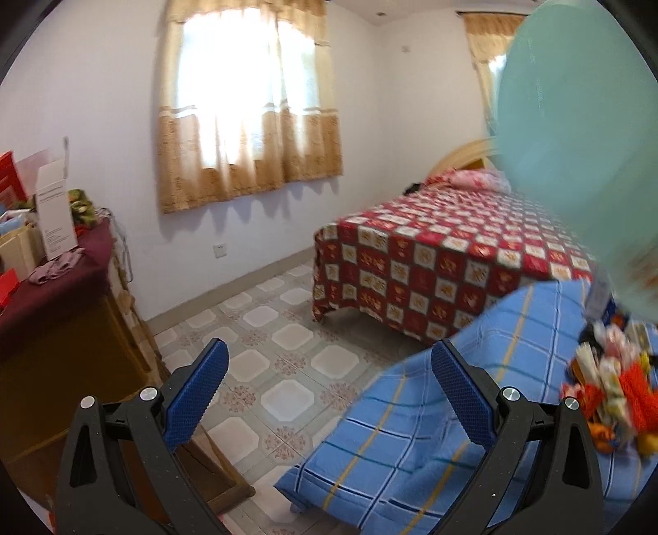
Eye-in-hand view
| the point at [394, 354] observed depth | 115cm |
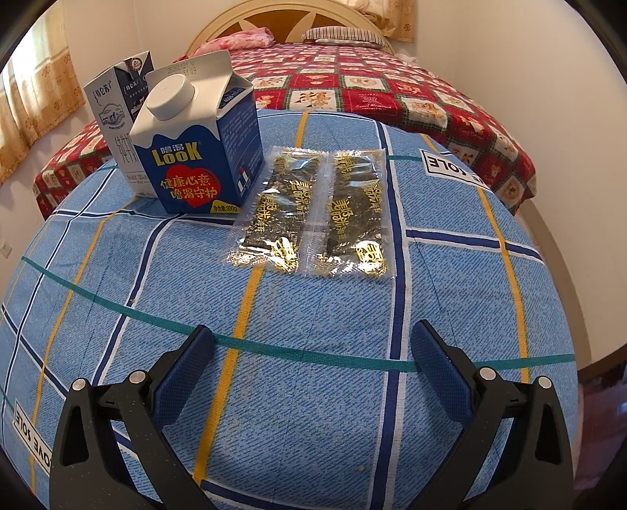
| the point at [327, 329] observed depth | 11cm |
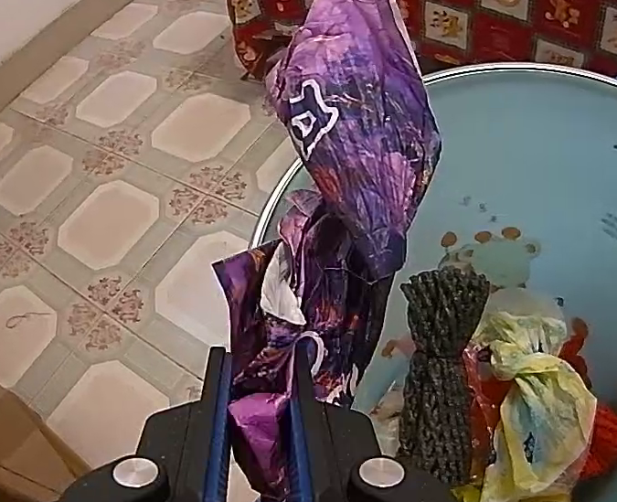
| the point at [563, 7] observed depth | 70cm |
